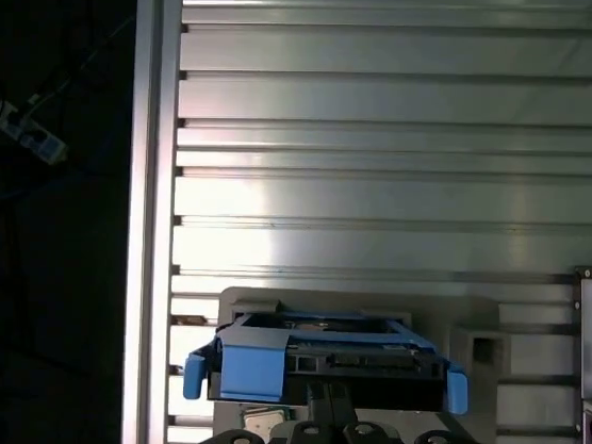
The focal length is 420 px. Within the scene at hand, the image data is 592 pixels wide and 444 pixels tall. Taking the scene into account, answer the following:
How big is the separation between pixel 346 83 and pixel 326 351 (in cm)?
23.7

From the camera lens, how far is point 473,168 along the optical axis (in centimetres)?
33.6

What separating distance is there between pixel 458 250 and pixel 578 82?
169mm

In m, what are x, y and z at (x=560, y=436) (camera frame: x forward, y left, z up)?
(0.316, -0.207, -0.167)

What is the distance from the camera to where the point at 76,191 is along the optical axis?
3.827ft

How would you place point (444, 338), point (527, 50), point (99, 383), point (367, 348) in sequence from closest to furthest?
point (367, 348) < point (444, 338) < point (527, 50) < point (99, 383)

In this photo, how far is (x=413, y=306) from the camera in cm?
32.5

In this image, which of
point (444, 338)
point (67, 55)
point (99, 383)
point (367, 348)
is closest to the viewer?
point (367, 348)

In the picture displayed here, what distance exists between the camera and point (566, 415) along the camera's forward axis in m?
0.317

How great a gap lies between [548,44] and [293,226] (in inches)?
10.06

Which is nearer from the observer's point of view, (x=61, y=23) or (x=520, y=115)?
(x=520, y=115)

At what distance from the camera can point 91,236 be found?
45.44 inches

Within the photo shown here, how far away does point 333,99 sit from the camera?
1.130 ft

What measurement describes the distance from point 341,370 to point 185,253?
0.655 ft

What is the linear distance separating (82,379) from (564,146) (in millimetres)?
1227

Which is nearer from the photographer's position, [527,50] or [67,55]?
[527,50]

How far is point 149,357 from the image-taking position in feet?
1.107

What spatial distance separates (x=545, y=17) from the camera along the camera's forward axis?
344mm

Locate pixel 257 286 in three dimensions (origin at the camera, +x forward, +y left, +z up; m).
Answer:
(0.334, 0.031, -0.052)

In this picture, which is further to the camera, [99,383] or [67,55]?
[67,55]

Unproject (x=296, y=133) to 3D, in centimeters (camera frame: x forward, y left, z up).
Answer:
(34.3, -0.1, 7.1)

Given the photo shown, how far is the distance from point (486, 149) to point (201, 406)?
1.005ft

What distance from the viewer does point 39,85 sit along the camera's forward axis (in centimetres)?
119.9
